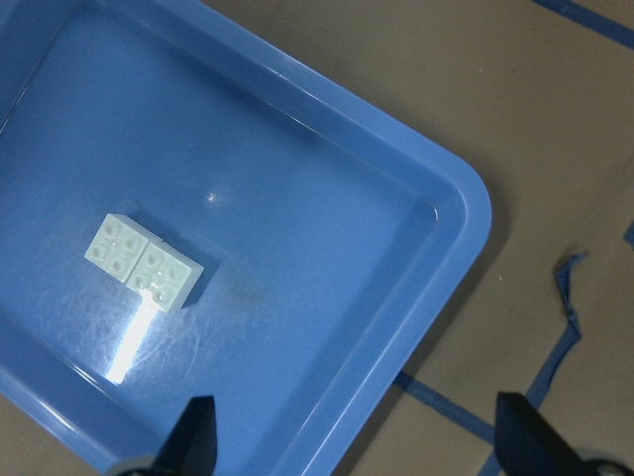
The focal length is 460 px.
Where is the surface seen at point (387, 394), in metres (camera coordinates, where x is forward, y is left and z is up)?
(0.273, -0.039, -0.095)

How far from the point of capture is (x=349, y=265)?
0.279 m

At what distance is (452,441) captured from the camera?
0.268 metres

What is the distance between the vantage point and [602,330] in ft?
0.844

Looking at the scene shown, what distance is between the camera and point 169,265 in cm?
27.7

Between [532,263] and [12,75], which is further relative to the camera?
[12,75]

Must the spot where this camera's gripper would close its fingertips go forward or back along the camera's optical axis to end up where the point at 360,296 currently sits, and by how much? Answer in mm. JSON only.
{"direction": "forward", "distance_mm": 118}

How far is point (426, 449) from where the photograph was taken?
270 millimetres

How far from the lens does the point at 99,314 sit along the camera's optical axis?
0.304m

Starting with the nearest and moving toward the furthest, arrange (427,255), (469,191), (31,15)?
(469,191)
(427,255)
(31,15)

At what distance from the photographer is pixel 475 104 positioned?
0.273 meters

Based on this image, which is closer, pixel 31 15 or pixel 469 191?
pixel 469 191

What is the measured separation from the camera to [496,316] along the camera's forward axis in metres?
0.266

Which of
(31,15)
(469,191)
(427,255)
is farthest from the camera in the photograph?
(31,15)

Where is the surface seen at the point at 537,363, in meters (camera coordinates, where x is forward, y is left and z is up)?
(0.262, -0.123, -0.074)

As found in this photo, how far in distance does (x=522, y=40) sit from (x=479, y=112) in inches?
1.94

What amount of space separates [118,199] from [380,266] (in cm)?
17.8

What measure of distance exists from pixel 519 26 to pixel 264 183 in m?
0.179

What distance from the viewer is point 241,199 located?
0.291m

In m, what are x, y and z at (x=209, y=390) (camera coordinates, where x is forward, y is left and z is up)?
(0.290, 0.072, -0.099)

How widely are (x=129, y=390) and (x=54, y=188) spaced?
14.5cm

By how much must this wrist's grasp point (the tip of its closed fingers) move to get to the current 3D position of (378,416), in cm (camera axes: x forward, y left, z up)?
(11.4, -2.3, -4.9)

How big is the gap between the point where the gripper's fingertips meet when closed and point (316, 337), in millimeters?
122

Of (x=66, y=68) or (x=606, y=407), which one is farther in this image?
(x=66, y=68)

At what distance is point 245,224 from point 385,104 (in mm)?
115

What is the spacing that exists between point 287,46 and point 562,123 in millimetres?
172

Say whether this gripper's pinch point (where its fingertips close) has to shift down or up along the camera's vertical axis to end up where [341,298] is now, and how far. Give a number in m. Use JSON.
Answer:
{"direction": "up", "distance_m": 0.021}
